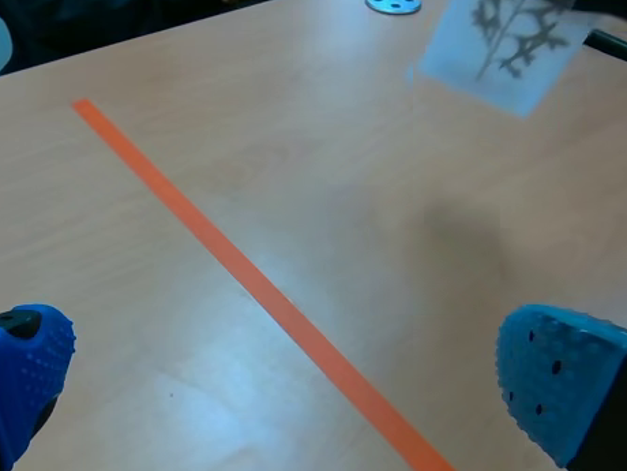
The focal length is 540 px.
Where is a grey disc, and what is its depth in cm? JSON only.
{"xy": [389, 0], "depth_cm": 68.9}
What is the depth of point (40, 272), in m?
0.395
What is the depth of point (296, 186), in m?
0.461
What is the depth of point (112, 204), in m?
0.441
